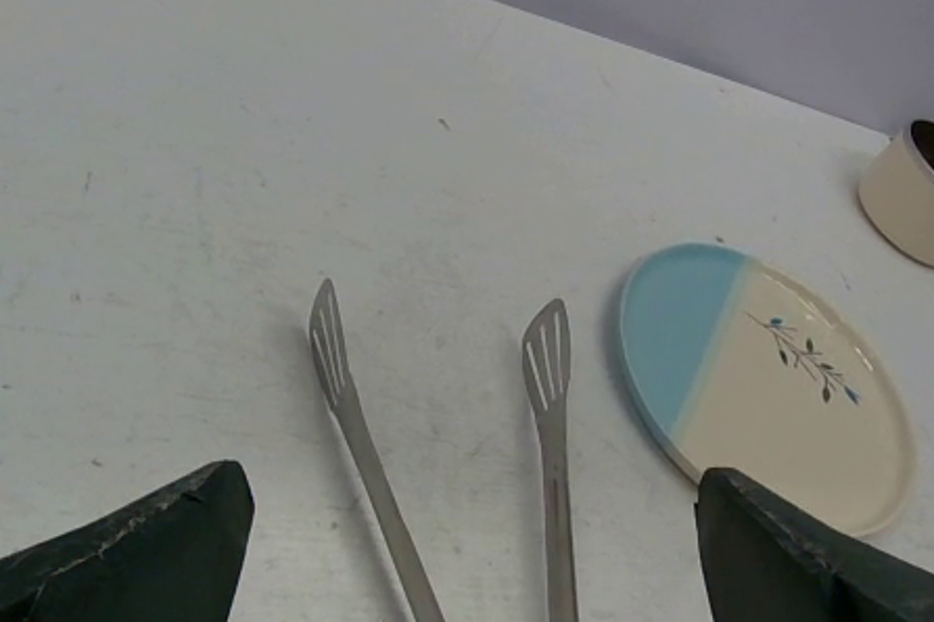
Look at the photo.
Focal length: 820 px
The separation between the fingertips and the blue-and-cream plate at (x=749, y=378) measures 14.7 inches.
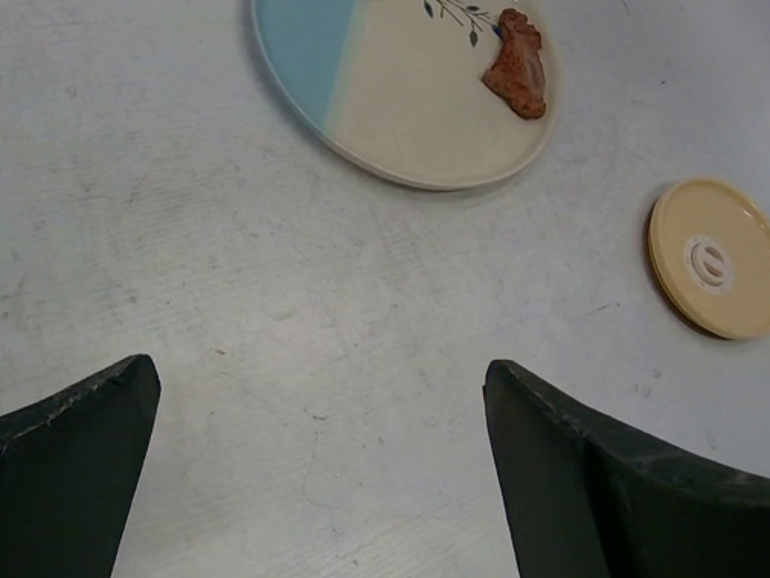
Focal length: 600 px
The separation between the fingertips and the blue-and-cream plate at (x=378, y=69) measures 10.4 inches.
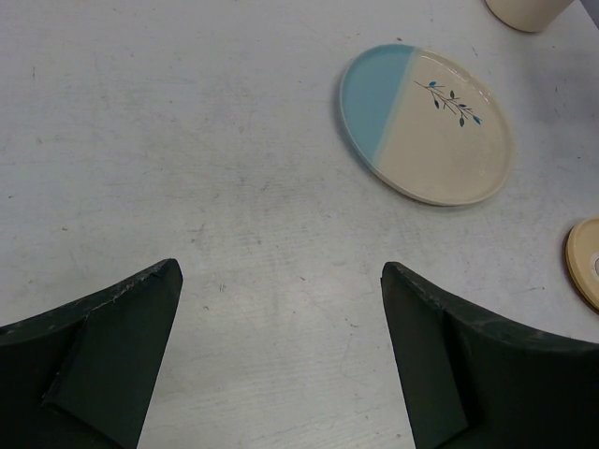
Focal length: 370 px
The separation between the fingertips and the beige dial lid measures 15.6 inches.
